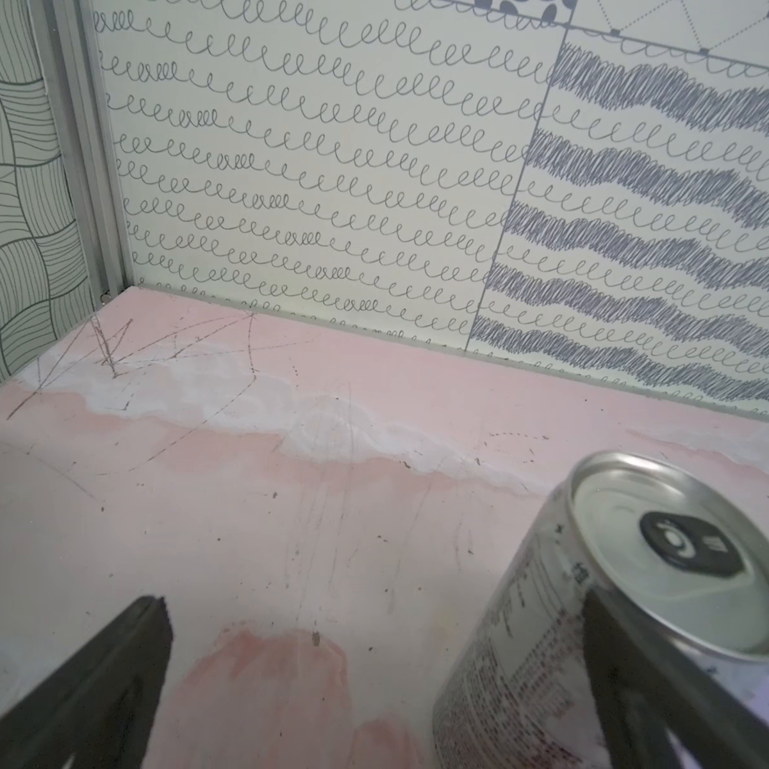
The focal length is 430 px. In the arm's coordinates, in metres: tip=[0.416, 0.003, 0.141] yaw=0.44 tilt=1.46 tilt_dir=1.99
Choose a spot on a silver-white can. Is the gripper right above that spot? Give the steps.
Silver-white can: pixel (636, 530)
Where the gripper would land: below the picture
Gap right in the picture ~ 0.065 m
Gap up in the picture ~ 0.018 m
Picture right, in the arm's axes = (cos(yaw), sin(yaw)) = (cos(0.44), sin(0.44)) = (0.905, 0.426)
Picture up, in the arm's axes = (-sin(yaw), cos(yaw)) = (-0.426, 0.905)
Move = gap right * picture right + gap up * picture up = 0.065 * (0.905, 0.426) + 0.018 * (-0.426, 0.905) = (0.051, 0.044) m
New position = tip + move = (0.416, 0.003) + (0.051, 0.044) = (0.467, 0.047) m
Length of the move = sqrt(0.051**2 + 0.044**2) = 0.067 m
Lined up (within 0.02 m)? 0.067 >= 0.02, so no
